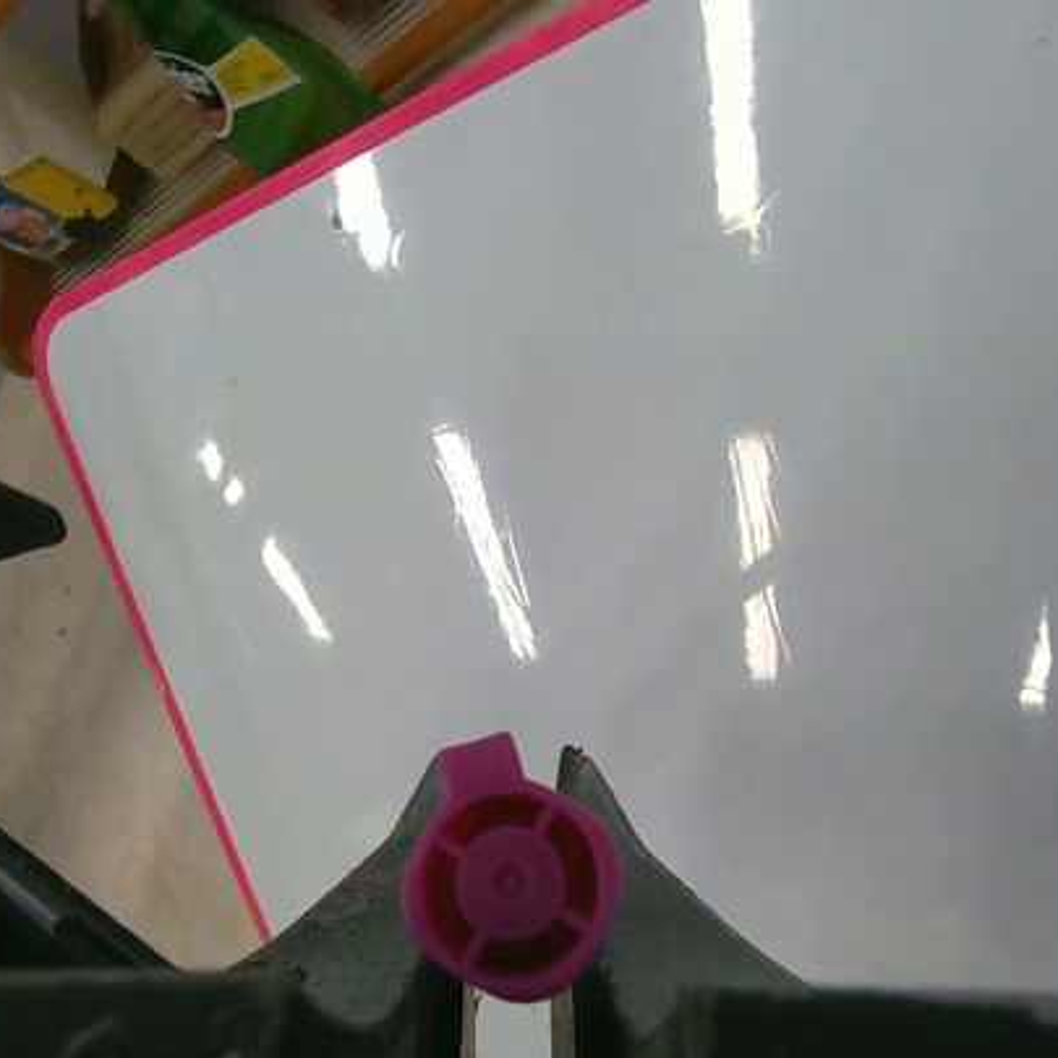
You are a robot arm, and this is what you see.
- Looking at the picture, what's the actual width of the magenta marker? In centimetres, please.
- 1.5 centimetres.
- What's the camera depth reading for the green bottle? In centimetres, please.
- 45.2 centimetres.
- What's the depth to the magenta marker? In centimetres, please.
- 7.5 centimetres.
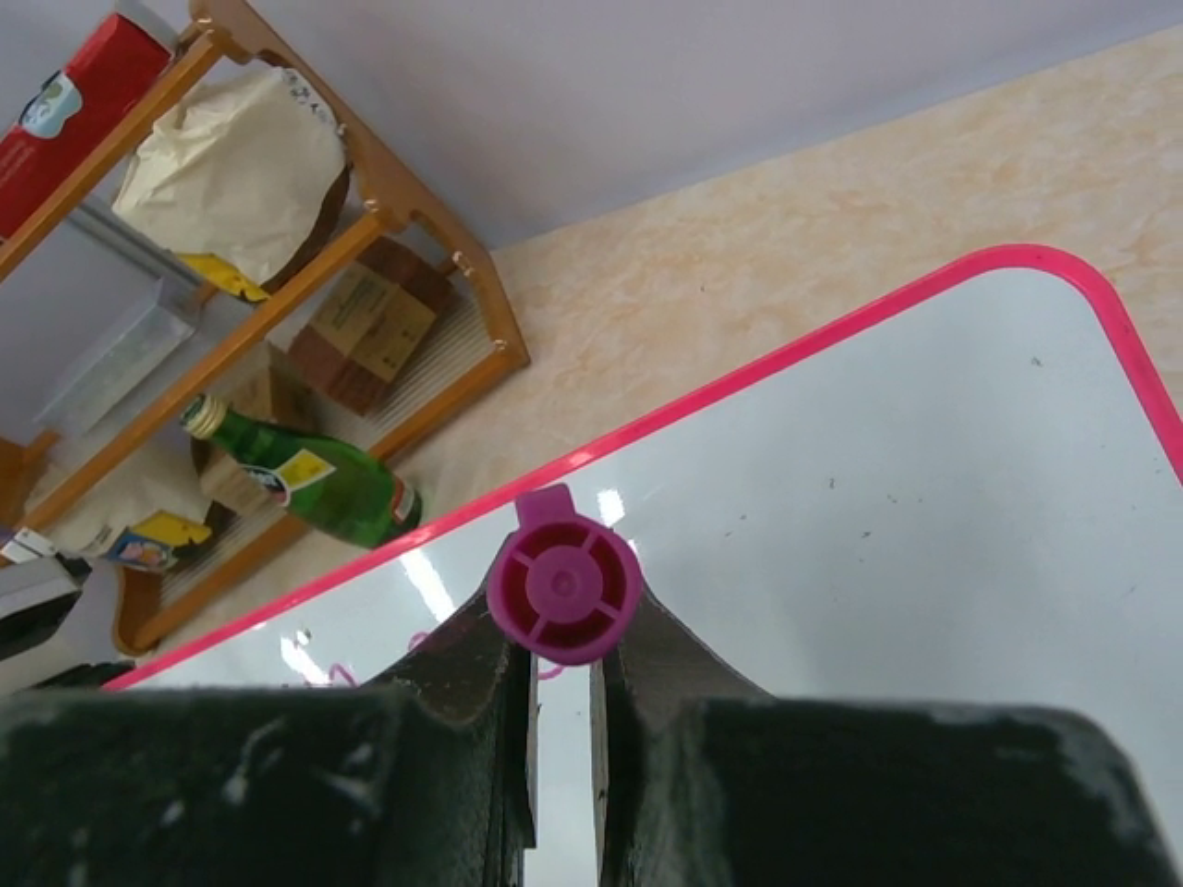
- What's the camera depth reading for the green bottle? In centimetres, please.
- 51.0 centimetres.
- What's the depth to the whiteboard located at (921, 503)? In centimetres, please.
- 19.6 centimetres.
